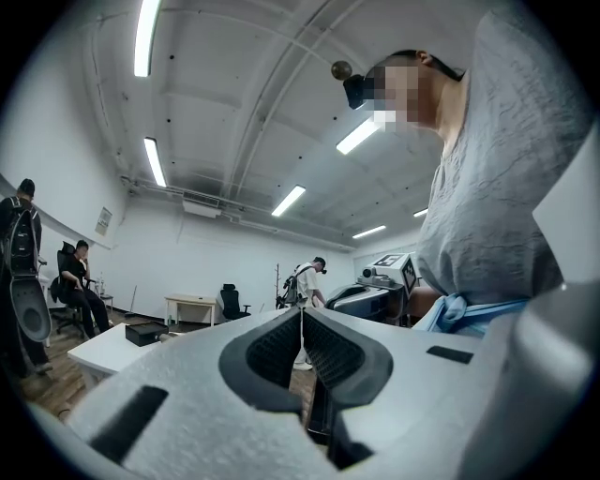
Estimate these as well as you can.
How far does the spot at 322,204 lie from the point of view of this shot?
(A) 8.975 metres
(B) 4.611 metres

(B)

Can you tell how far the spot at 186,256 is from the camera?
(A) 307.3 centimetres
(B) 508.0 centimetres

(A)

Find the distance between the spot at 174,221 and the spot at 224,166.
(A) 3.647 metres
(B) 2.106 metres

(B)

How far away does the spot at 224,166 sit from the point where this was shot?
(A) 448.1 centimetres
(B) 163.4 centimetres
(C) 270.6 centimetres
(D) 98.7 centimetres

(C)

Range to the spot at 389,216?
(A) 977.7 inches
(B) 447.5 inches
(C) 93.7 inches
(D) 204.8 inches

(D)

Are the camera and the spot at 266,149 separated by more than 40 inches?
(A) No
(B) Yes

(B)

